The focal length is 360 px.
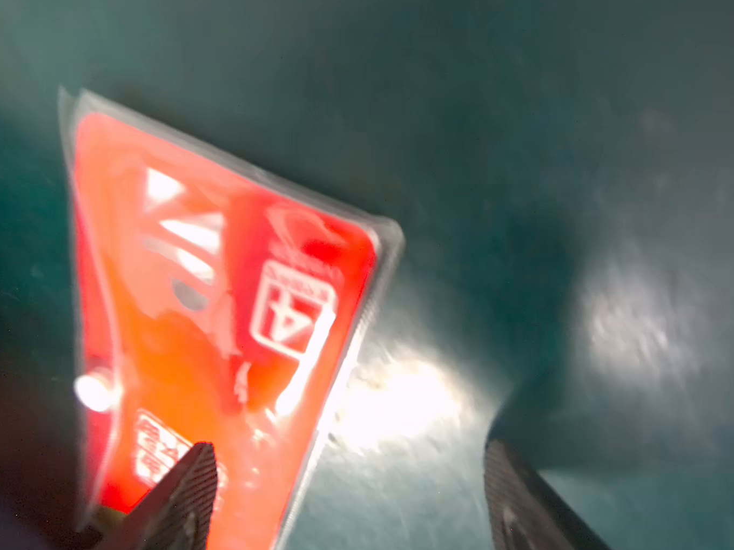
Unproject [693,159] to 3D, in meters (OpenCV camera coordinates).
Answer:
(0.059, -0.020, 0.071)

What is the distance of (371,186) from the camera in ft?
0.28

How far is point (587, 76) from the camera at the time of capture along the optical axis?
0.07m

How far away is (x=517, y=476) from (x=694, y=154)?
6.8cm

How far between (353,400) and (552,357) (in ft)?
0.17

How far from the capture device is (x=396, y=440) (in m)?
0.11

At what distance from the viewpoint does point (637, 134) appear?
0.07 m

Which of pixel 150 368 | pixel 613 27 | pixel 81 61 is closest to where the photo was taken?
pixel 613 27

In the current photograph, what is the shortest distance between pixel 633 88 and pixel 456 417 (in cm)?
7.7

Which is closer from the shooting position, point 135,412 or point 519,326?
point 519,326

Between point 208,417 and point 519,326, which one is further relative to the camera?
point 208,417

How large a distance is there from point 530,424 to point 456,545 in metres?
0.05

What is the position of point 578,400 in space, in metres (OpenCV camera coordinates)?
(0.049, 0.027, 0.091)

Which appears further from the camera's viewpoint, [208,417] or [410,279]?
[208,417]

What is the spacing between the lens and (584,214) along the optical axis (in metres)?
0.08

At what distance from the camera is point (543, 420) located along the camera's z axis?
9.5cm

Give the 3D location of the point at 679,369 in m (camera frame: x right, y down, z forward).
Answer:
(0.065, 0.019, 0.084)

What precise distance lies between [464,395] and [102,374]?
120 mm

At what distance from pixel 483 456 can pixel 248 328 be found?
0.07 m

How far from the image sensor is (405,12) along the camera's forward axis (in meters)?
0.07

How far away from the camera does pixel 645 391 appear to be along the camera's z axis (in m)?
0.09

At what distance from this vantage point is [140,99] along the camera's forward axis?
0.09 meters

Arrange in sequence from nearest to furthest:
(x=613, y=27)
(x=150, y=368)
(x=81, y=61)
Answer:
(x=613, y=27)
(x=81, y=61)
(x=150, y=368)
